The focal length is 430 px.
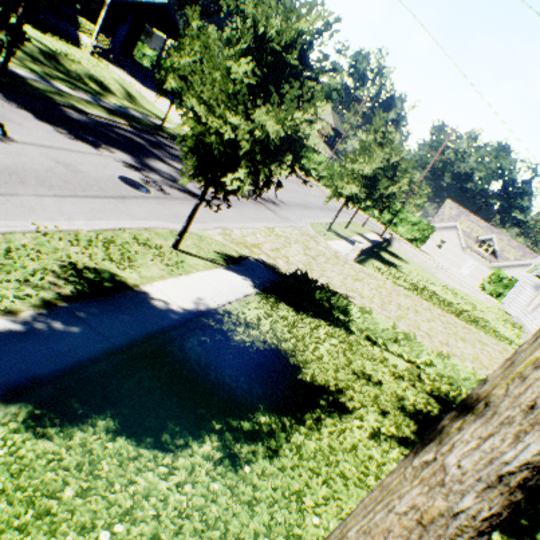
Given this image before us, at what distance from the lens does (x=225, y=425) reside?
603cm

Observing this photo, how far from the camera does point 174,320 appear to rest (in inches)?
314

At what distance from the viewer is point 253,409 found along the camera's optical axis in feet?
21.6

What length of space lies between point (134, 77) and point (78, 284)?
35512 millimetres

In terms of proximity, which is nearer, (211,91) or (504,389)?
(504,389)

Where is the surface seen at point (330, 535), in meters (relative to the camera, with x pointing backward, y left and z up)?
(-3.22, -0.47, -2.04)

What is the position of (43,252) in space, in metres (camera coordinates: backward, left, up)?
(-7.62, 3.94, 0.29)

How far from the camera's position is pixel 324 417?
7.27 m

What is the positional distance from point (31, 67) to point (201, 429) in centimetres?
2213

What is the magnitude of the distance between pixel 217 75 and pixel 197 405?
23.6 feet

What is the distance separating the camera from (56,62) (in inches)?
970

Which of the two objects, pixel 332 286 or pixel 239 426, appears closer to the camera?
pixel 239 426

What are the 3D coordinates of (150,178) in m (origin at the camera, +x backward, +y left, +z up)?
(-15.73, 4.28, 3.26)

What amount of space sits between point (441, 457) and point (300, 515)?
9.88 feet

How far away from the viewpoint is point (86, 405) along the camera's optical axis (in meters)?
5.25

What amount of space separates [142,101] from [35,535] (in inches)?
1243

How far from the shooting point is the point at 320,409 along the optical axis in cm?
744

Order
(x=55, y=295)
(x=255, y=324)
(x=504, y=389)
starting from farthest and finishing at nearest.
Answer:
(x=255, y=324) > (x=55, y=295) > (x=504, y=389)

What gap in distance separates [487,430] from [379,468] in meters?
4.56

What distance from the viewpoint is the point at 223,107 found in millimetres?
8868

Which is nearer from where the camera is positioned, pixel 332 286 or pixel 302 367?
pixel 302 367

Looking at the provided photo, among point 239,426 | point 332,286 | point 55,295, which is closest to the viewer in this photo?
point 239,426

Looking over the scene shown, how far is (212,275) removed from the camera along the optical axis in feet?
35.4
